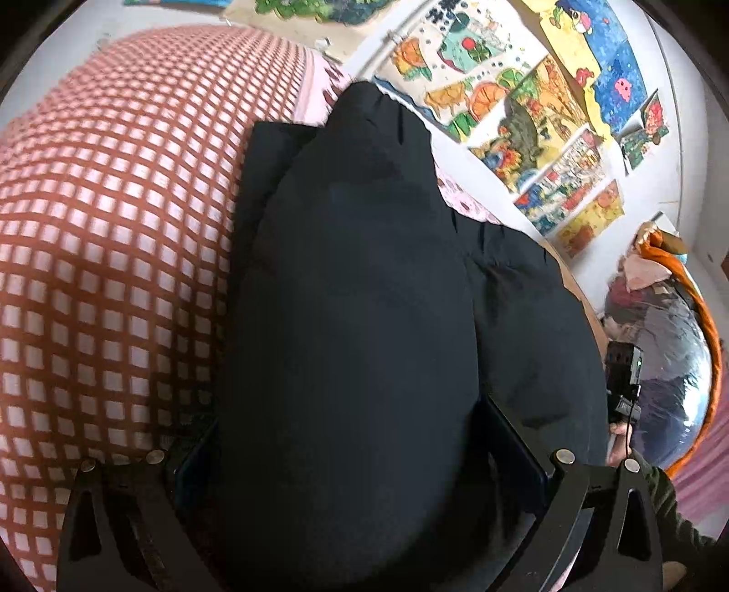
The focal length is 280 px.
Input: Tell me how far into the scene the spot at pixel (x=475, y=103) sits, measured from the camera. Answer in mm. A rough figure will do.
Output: 430
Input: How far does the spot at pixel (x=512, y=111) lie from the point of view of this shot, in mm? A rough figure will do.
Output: 440
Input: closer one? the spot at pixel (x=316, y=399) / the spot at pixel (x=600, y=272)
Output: spot at pixel (x=316, y=399)
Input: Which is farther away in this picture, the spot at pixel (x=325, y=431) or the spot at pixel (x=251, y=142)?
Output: spot at pixel (x=251, y=142)
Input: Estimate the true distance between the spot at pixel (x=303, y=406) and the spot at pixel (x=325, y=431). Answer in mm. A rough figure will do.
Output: 9
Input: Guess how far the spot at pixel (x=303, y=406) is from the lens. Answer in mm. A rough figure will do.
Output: 70
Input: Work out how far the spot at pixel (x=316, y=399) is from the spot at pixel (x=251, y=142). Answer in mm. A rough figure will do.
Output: 120
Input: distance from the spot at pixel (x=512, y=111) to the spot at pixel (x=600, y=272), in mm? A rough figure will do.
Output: 901
